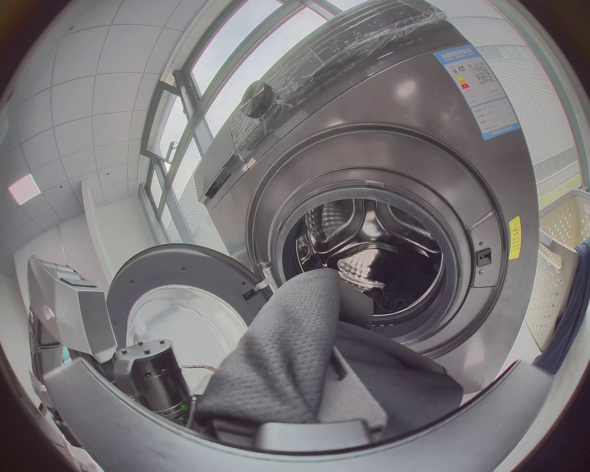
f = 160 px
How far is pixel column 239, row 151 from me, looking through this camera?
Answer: Somewhere near 24.4 centimeters.
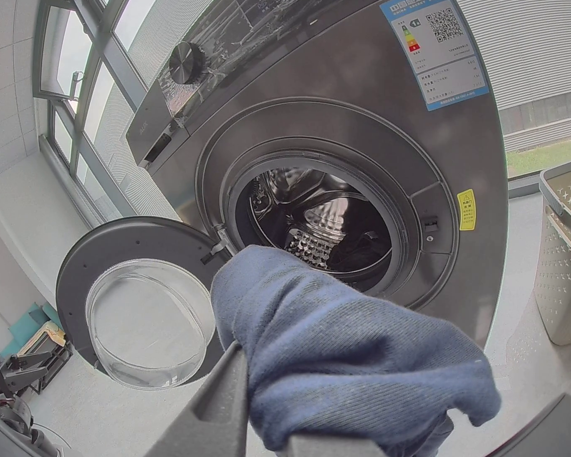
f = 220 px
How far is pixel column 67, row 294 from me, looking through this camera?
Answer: Somewhere near 30.6 centimeters.
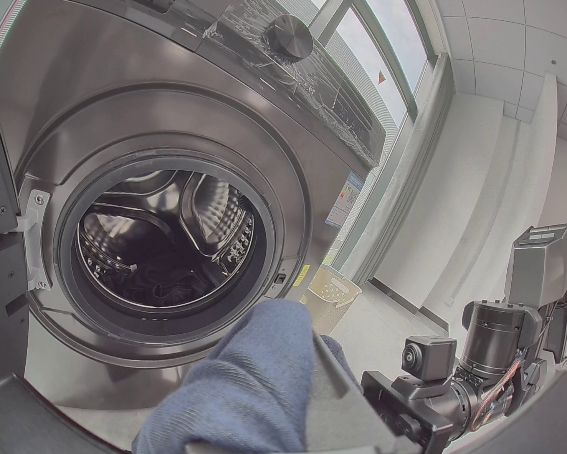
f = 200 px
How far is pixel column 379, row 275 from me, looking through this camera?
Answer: Somewhere near 227.0 centimeters.
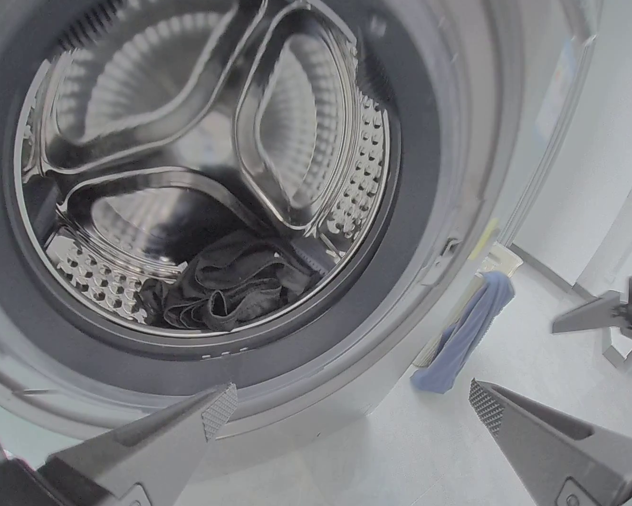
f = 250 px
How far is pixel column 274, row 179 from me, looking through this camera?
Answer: Somewhere near 40.7 centimeters.
